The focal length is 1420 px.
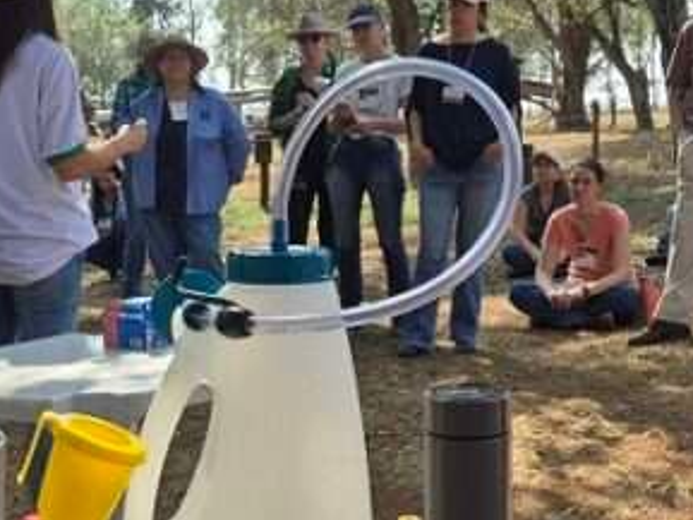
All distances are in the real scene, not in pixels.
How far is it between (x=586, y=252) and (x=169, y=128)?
7.34 ft

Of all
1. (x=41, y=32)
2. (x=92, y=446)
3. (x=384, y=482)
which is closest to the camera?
(x=92, y=446)

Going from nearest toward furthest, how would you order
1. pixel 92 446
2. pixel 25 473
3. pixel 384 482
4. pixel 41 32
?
pixel 92 446 → pixel 25 473 → pixel 41 32 → pixel 384 482

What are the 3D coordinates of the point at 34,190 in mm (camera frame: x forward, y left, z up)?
(3381, 728, 160)

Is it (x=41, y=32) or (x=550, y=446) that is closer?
(x=41, y=32)

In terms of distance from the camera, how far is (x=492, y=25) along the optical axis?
133 ft

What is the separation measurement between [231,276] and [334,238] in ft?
19.3

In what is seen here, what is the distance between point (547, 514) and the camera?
4.07m

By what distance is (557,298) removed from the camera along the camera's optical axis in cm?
712

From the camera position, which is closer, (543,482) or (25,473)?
(25,473)

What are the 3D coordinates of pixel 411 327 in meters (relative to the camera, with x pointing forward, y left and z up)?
(6.42, -0.29, -0.31)

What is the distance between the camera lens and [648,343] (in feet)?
21.3

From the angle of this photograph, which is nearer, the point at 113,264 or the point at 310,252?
the point at 310,252

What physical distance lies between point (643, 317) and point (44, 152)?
448 centimetres

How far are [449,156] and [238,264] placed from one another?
515 centimetres

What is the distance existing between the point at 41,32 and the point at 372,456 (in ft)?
6.35

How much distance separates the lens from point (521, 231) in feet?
26.8

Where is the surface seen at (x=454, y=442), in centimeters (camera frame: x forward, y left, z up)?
(115, -9, -15)

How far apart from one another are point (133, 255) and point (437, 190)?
2.43 metres

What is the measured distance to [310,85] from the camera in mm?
7480

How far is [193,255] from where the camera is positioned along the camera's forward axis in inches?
270

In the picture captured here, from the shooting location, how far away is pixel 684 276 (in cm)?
639

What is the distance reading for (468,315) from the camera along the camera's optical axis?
6423 millimetres
